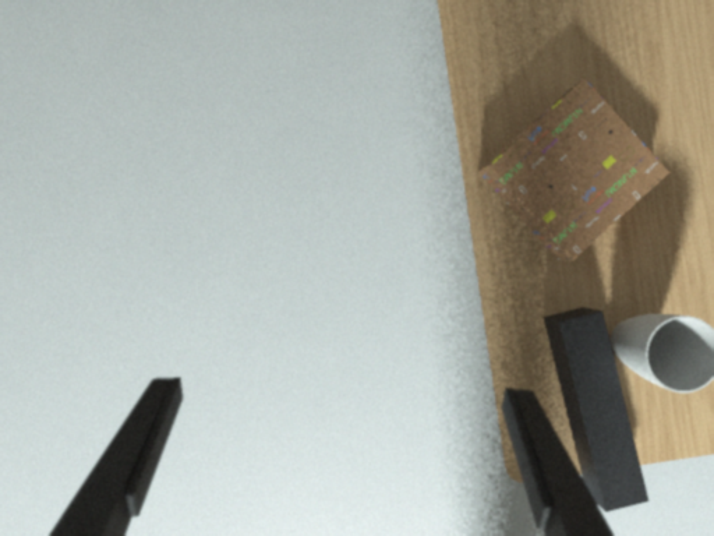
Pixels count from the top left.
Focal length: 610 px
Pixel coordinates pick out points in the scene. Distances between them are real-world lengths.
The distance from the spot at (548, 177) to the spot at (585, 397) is 16.0 cm.
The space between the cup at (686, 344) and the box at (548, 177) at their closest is 6.1 cm.
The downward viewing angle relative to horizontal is 89°.
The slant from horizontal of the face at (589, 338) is 0°.
